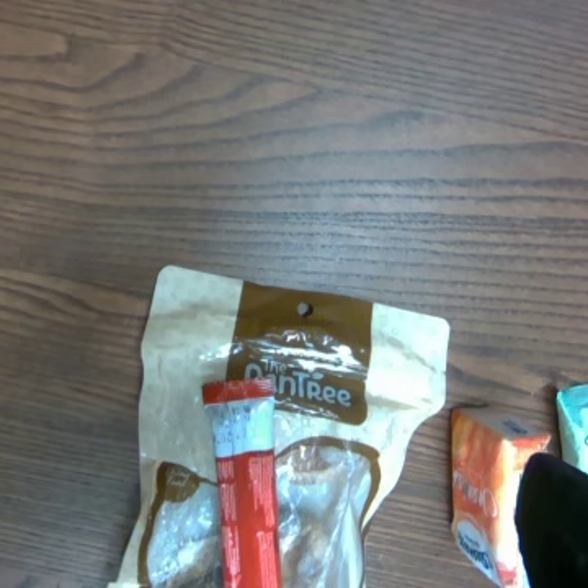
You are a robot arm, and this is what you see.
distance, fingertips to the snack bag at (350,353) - 0.180 m
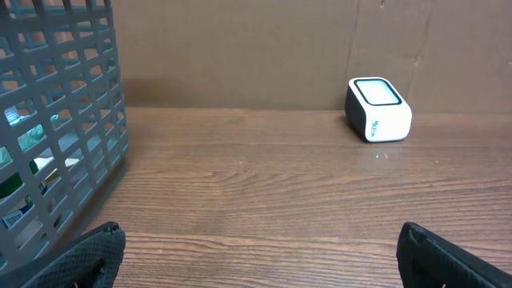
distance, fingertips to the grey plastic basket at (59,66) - 0.245 m
